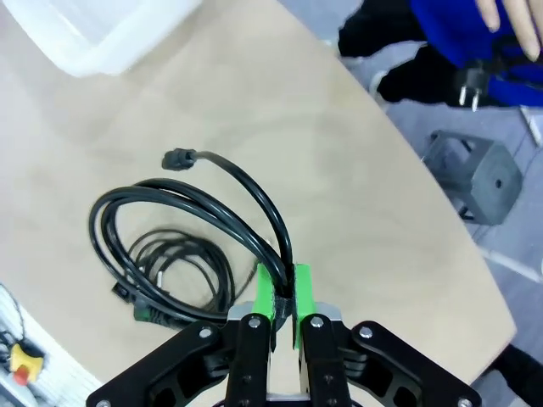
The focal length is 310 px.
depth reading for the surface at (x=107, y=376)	0.40 m
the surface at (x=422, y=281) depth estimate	0.41 m
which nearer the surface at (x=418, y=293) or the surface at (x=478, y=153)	the surface at (x=418, y=293)
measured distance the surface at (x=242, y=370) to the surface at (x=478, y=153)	1.17 m
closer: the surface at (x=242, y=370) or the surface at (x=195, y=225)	the surface at (x=242, y=370)
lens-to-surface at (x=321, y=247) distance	0.39 m
